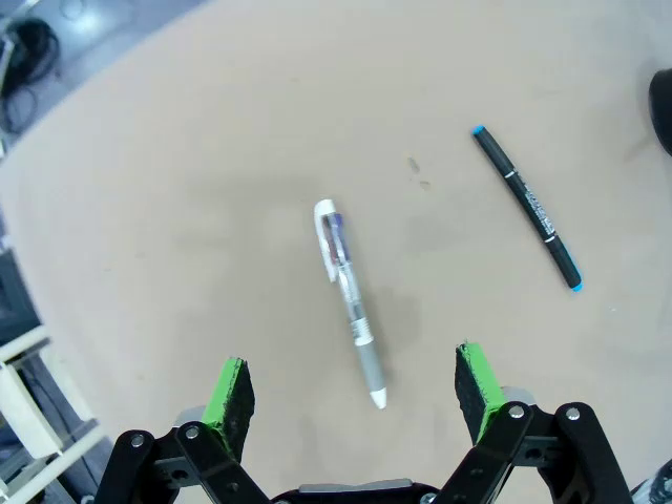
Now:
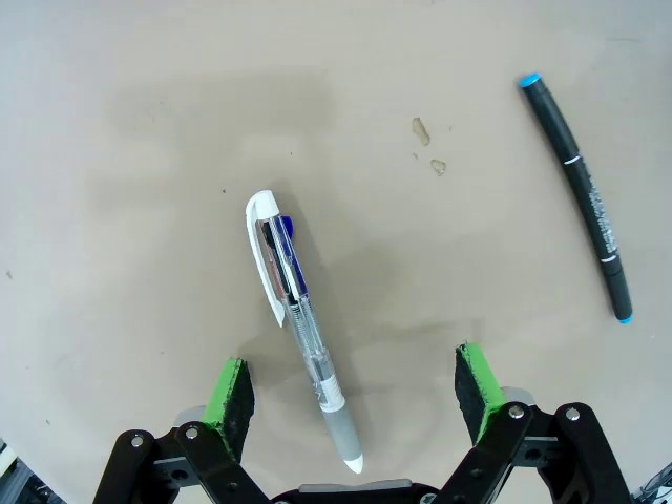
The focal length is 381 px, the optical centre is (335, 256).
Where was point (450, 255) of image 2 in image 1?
[436, 239]
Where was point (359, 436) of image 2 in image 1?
[383, 374]
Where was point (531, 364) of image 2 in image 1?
[505, 322]
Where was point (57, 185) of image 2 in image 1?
[193, 193]
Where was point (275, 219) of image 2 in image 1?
[331, 214]
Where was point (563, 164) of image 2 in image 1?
[505, 178]
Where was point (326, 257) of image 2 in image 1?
[360, 239]
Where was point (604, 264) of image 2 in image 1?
[547, 244]
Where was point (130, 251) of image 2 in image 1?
[241, 235]
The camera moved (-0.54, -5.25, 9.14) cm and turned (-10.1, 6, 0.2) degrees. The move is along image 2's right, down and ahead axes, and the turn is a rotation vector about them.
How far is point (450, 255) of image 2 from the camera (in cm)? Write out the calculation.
In image 1: (436, 239)
Lens distortion: small
Without the rotation = (436, 239) rotated by (10.1, -6, -0.2) degrees = (396, 171)
Parallax in y = 171 - 255 = -84 px
Pixels from centre = 171 - 256 = -85 px
Depth = (focal length * move down - pixels from centre * move ahead) / parallax = (381 * (-5.25) - (-85) * 9.14) / (-84) = (-2000.25 - (-776.9)) / (-84) = -1223.35 / (-84) = 14.6 cm
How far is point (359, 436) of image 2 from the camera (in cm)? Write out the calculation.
In image 1: (383, 374)
Lens distortion: too large to triangulate
Depth by eye ~ 17.1 cm
